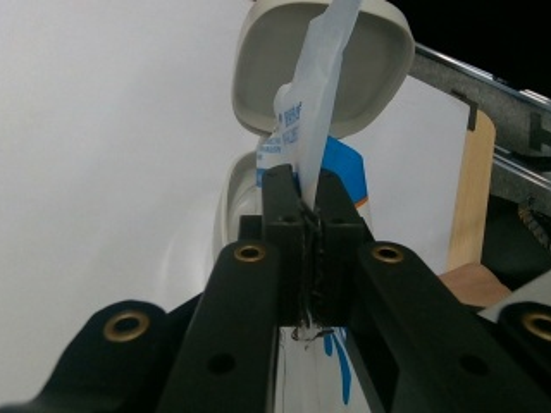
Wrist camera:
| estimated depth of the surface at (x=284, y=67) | 16.8 centimetres. |
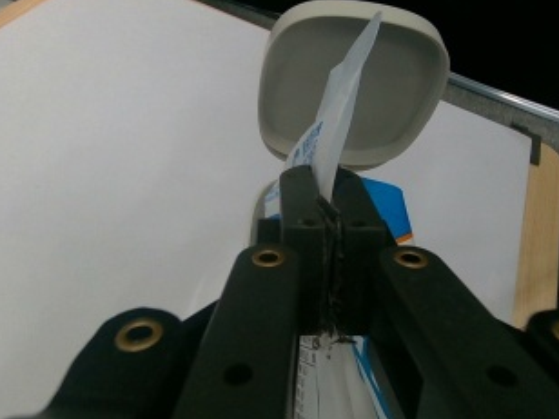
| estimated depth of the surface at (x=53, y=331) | 23.8 centimetres. |
